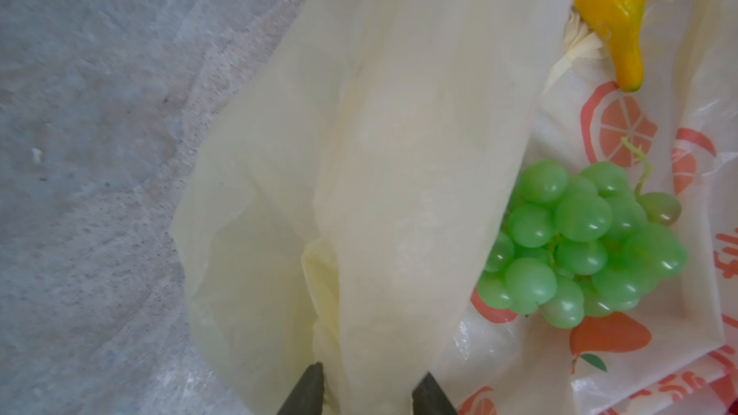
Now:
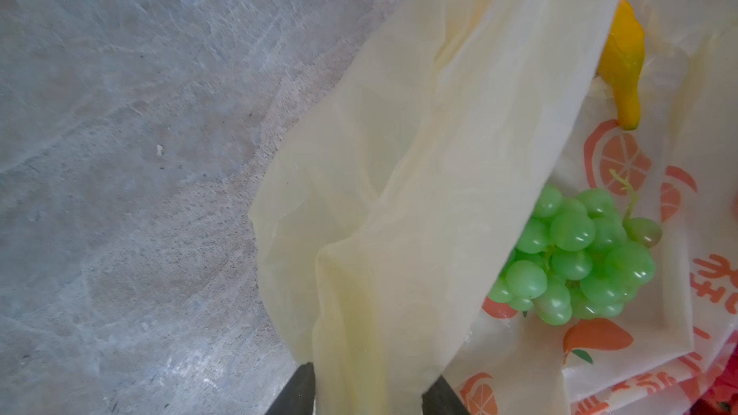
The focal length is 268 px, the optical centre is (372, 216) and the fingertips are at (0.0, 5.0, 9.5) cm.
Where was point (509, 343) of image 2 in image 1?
[512, 350]
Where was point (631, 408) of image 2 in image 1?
out of view
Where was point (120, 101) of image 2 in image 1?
out of view
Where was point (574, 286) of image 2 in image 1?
[583, 279]
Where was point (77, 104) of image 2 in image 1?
out of view
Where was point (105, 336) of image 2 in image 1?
out of view
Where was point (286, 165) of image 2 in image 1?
[217, 160]
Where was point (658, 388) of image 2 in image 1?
[685, 392]
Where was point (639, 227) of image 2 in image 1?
[654, 203]
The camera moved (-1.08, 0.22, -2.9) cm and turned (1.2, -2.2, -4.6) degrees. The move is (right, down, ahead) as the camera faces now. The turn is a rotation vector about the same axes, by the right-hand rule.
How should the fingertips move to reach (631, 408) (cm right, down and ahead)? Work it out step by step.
In image 1: out of view, so can't triangulate
Depth by eye ≈ 13.8 cm
Right of the camera ≈ 13.4 cm
Down from the camera ≈ 9.3 cm
Offset = (right, down, depth) - fingertips = (13.4, 9.3, 13.8) - (0.0, 5.0, 9.5) = (13.4, 4.3, 4.3) cm
Would the fingertips close on that exact spot? no
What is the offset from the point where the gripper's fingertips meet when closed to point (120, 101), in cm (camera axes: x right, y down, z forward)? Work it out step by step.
In image 1: out of view, so can't triangulate
Depth by eye ≈ 12.5 cm
Right of the camera ≈ -11.8 cm
Down from the camera ≈ -5.1 cm
Offset = (right, down, depth) - fingertips = (-11.8, -5.1, 12.5) - (0.0, 5.0, 9.5) = (-11.8, -10.1, 3.0) cm
Would the fingertips close on that exact spot? no
